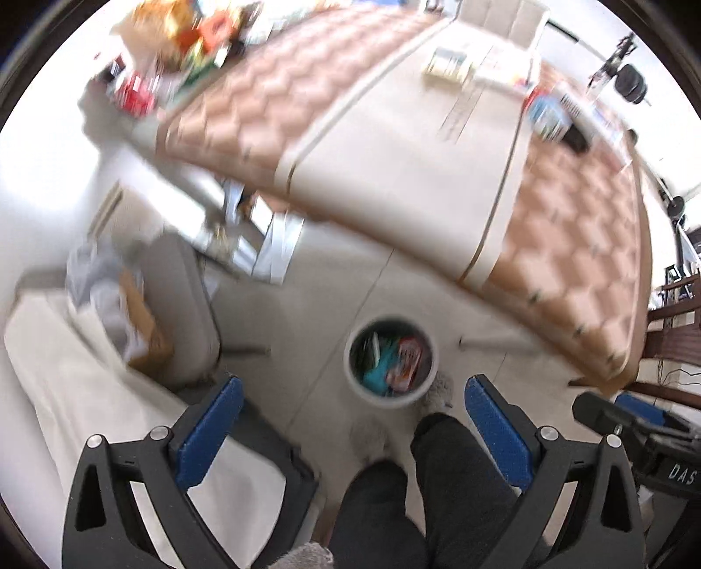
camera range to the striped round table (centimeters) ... not in the image
sensor-to-spot at pixel (570, 180) distance (centimeters) ... 25.8
checkered table (x, y) ... (438, 152)
sensor-to-spot at pixel (164, 306) distance (centimeters) ... 52.0
deeper of the spot at pixel (242, 425) and the white round trash bin ... spot at pixel (242, 425)
